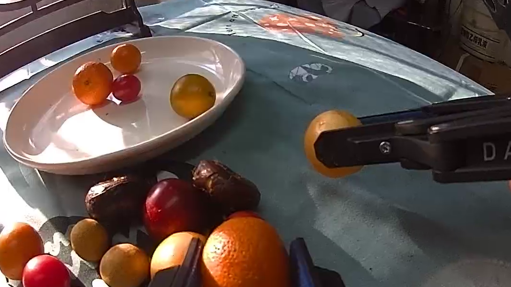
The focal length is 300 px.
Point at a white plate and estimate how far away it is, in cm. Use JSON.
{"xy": [52, 132], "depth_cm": 24.9}
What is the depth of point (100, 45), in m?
0.439
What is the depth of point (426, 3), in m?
0.962
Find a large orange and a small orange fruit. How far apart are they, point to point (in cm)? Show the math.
Large orange: pixel (247, 286), depth ~ 9.7 cm
Small orange fruit: pixel (92, 81), depth ~ 25.9 cm
Offset across the image ~ 20.2 cm
Depth offset = 25.9 - 9.7 = 16.2 cm
Total distance = sqrt(offset across the image**2 + depth offset**2) = sqrt(20.2**2 + 16.2**2) = 25.9 cm
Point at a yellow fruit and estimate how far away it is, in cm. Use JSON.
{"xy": [90, 241], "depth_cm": 15.5}
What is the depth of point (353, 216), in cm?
18.0
